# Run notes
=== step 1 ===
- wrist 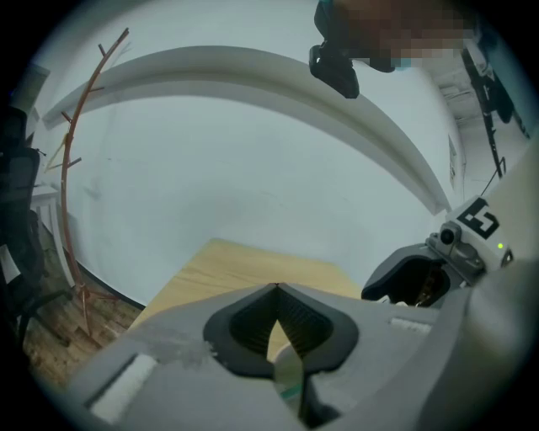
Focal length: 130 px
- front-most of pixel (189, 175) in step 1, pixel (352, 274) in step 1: pixel (189, 175) in step 1
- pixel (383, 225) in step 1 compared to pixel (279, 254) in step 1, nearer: pixel (279, 254) in step 1
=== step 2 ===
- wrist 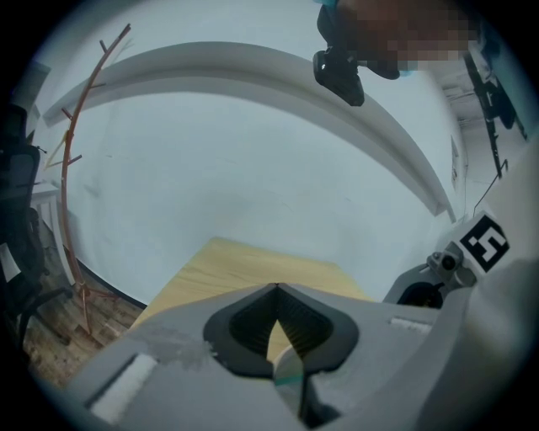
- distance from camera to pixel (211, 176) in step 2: 17.7 inches
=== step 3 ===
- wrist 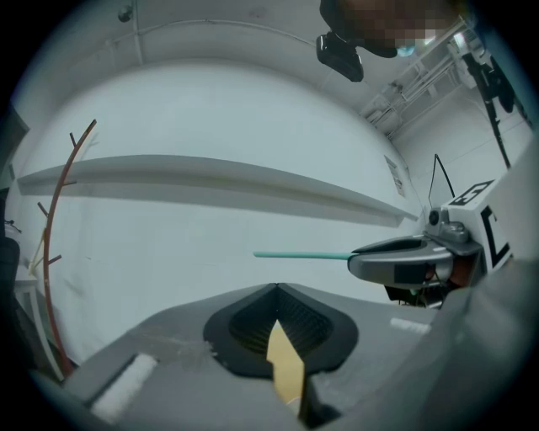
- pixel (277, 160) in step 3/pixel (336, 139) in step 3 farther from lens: pixel (336, 139) in step 3
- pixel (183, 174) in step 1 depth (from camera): 17.2 inches
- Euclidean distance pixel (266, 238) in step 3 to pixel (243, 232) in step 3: 4.5 inches
